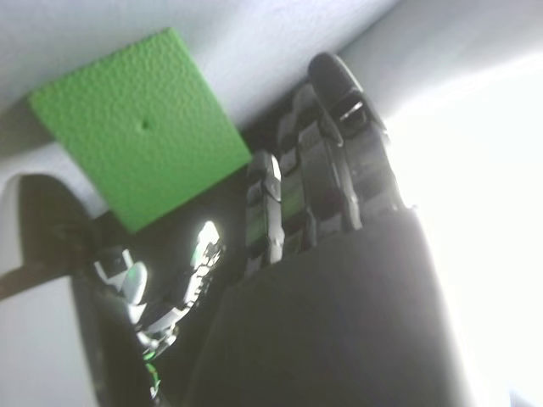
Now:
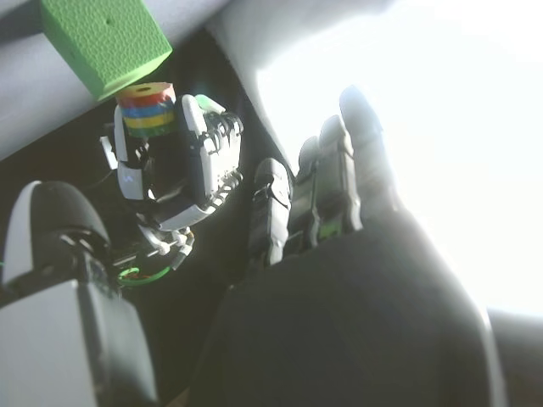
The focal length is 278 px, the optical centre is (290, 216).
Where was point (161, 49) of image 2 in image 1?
[233, 158]
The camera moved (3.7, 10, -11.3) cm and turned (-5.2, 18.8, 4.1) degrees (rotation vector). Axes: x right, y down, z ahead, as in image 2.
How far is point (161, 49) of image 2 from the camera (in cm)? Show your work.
In image 1: (233, 158)
Lens distortion: small
Without the rotation = (233, 158) rotated by (5.2, -18.8, -4.1) degrees = (118, 129)
Disparity in y = 129 - 49 = 80 px
Pixels from centre = 129 - 216 = -87 px
Depth = (focal length · move down - pixels from centre · move ahead) / disparity = (278 · 10 - (-87) · (-11.3)) / 80 = (2780 - 983.1) / 80 = 1796.9 / 80 = 22.5 cm
